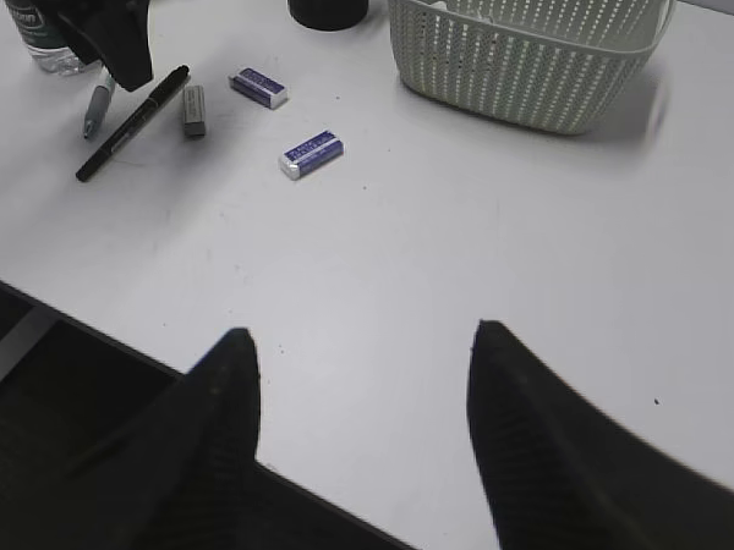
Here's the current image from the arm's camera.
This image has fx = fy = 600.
What's the depth to the spot at (478, 88), in centimetres? -> 46.6 cm
Now determine: the spot at (634, 59) or the spot at (394, 105), which is farther from the camera? -> the spot at (394, 105)
Depth difference? the spot at (198, 345) vs. the spot at (708, 535). In centimetres, please. -> 31.9 cm
please estimate depth for the spot at (591, 367)
In centimetres, please. -> 37.2 cm
84 cm — is the spot at (66, 303) closer than that to the camera? Answer yes or no. -> yes
Say how far the spot at (394, 105) is from the spot at (708, 535). In centimetres, please. -> 47.5 cm
